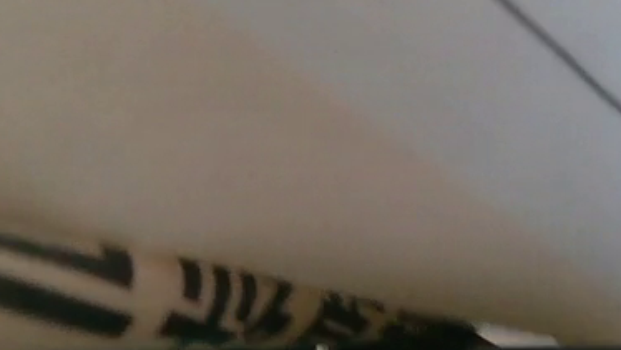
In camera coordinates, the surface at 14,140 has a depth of 6 cm.
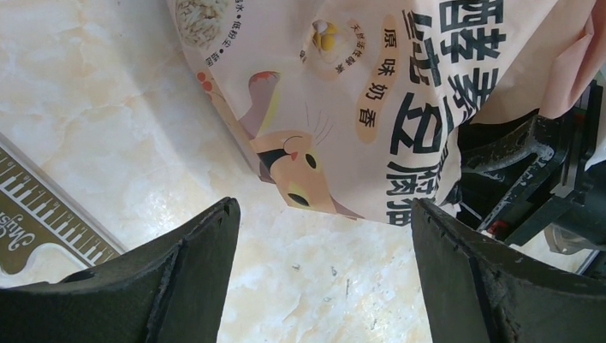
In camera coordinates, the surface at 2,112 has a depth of 20 cm.
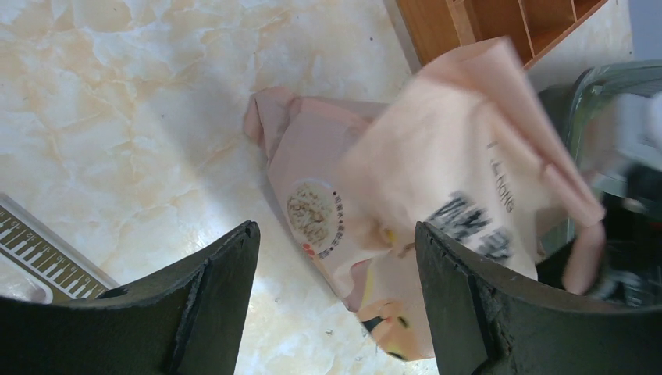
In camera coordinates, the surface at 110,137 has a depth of 20 cm.
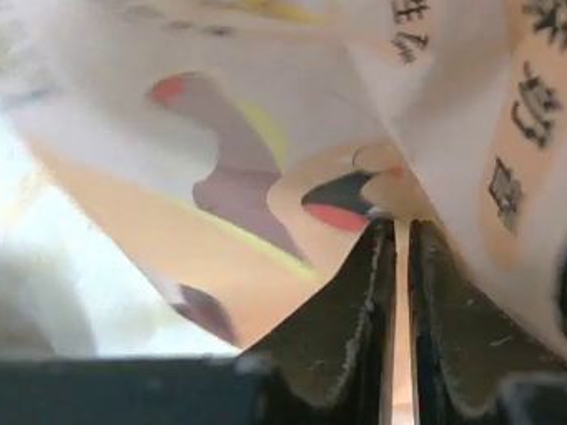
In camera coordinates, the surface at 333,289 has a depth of 11 cm.
